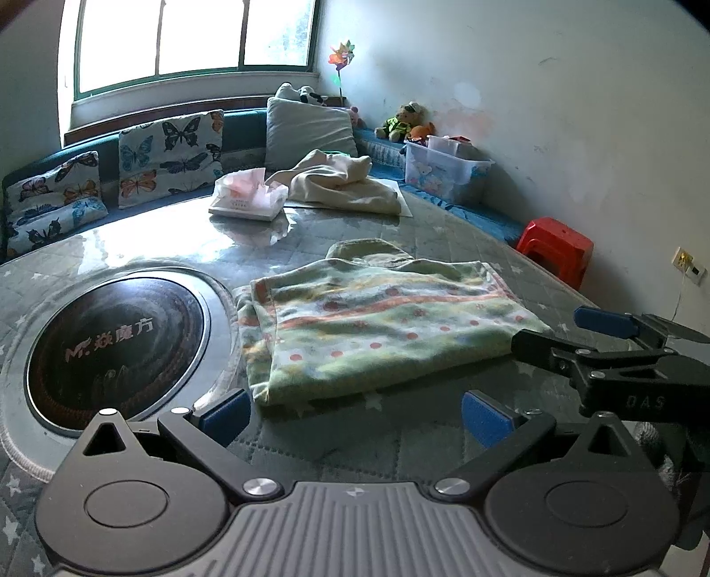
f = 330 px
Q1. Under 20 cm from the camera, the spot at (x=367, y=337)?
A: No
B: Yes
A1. A

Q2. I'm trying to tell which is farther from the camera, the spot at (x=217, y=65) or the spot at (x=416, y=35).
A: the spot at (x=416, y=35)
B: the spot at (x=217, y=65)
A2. B

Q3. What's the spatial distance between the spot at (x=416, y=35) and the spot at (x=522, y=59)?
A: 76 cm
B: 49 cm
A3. A

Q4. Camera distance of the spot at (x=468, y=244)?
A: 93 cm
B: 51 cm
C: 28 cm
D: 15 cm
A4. B

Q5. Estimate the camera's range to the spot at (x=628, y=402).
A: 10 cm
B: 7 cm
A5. A

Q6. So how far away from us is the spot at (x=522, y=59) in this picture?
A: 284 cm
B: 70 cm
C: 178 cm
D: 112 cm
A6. D

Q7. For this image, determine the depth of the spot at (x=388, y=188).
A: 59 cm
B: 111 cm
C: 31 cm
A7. A

